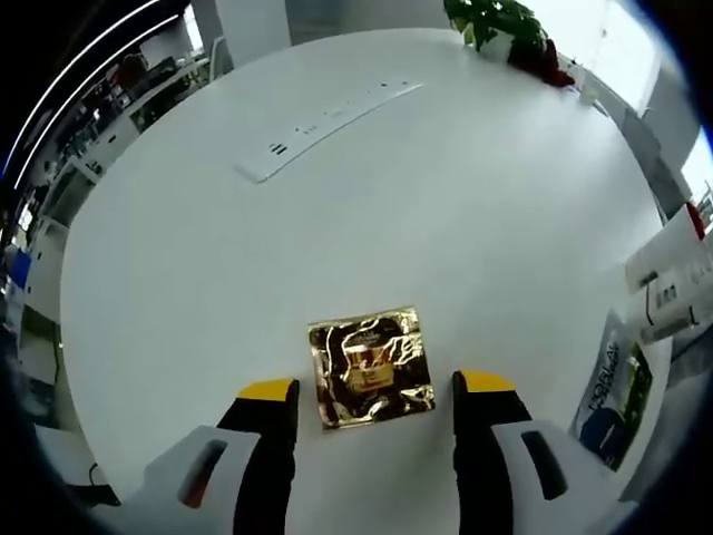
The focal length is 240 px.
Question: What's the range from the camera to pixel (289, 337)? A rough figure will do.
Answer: Depth: 5in.

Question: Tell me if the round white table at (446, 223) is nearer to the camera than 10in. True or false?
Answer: true

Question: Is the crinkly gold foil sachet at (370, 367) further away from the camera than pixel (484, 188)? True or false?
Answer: false

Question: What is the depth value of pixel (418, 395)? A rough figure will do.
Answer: Roughly 5in.

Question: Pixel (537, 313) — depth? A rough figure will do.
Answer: The camera is 5in from pixel (537, 313).

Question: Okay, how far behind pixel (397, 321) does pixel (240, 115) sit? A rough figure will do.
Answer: By about 5in.

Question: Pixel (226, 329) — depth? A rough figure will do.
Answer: The camera is 5in from pixel (226, 329).

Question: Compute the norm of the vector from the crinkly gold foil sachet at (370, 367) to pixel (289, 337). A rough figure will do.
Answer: My estimate is 2in.

